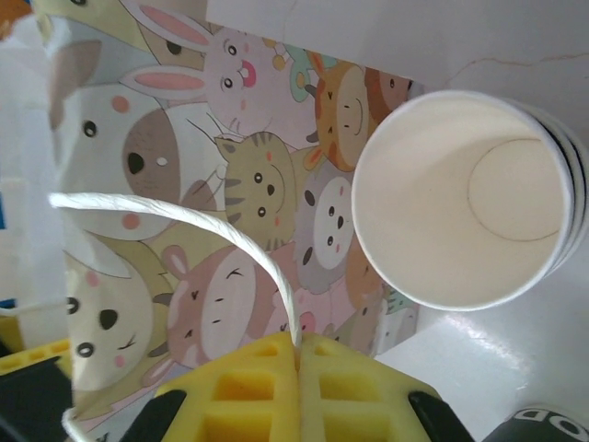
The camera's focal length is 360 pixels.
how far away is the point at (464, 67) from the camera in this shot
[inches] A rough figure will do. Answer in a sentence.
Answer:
Measured from the camera, the point at (464, 67) is 11 inches away.
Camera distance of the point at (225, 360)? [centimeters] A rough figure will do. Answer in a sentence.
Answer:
Along the camera's viewing axis, the point at (225, 360) is 7 centimeters out.
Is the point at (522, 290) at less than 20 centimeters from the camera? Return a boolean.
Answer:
True
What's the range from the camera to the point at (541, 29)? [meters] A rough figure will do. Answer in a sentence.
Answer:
The camera is separated from the point at (541, 29) by 0.23 meters.
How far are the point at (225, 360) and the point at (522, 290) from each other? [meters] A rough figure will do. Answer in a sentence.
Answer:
The vector from the point at (225, 360) to the point at (522, 290) has a length of 0.11 meters.
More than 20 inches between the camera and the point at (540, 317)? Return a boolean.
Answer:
False
